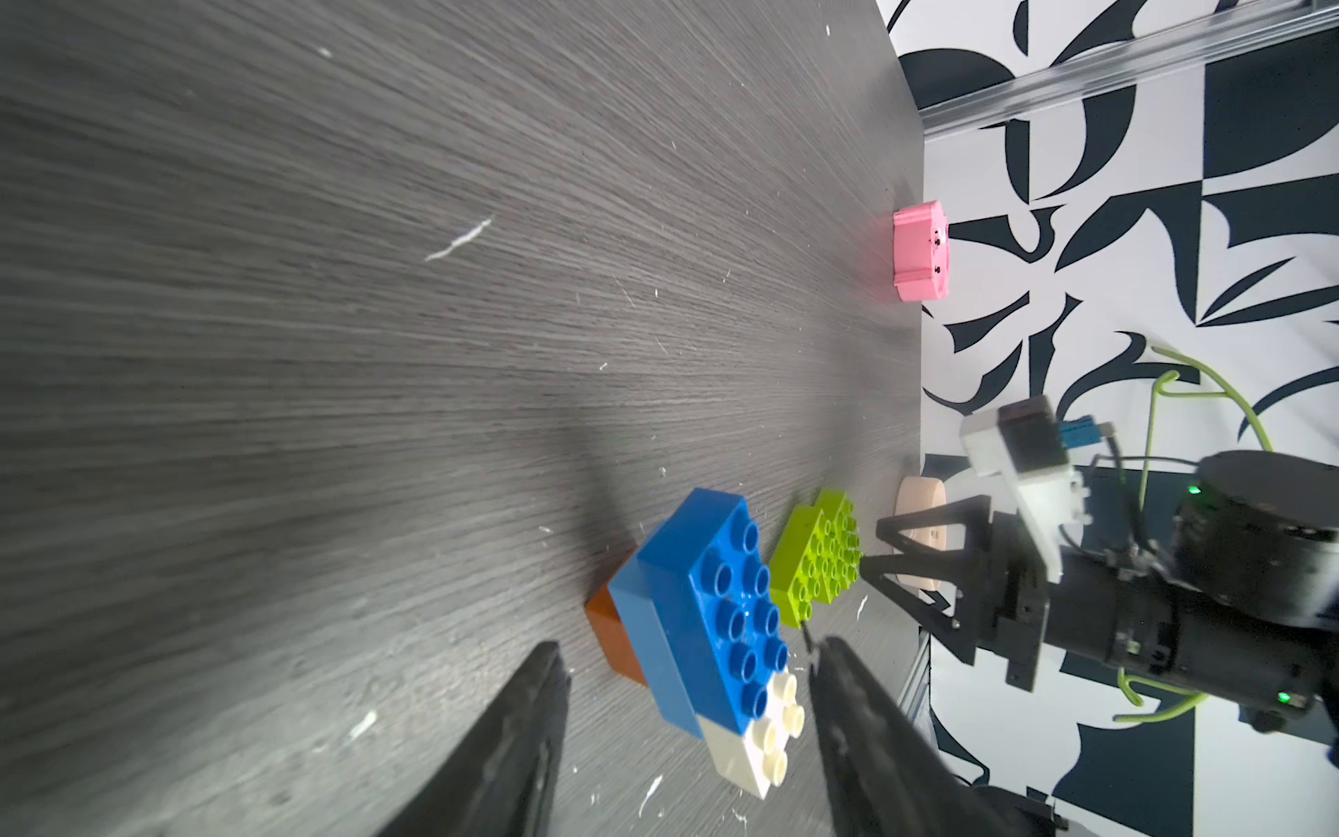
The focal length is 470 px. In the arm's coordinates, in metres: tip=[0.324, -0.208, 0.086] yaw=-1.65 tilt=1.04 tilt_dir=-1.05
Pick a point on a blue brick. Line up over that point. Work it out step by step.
Blue brick: at (704, 570)
Going straight down, the gripper lands at: (487, 596)
Offset right in the image ≈ 0.027 m
Offset up in the image ≈ 0.009 m
Image right, in the arm's axes = (cos(yaw), sin(yaw)) = (cos(-1.65), sin(-1.65)) = (-0.079, -0.997)
Image up, in the arm's axes = (-sin(yaw), cos(yaw)) = (0.997, -0.079)
Move = offset right · image right + offset up · image up = 0.027 · (-0.079, -0.997) + 0.009 · (0.997, -0.079) = (0.007, -0.028) m
Goal = tip + move = (0.324, -0.208) + (0.007, -0.028) = (0.331, -0.236) m
Length of the move = √(0.007² + (-0.028)²) = 0.029 m
Already lined up (within 0.02 m)? 0.029 ≥ 0.02, so no
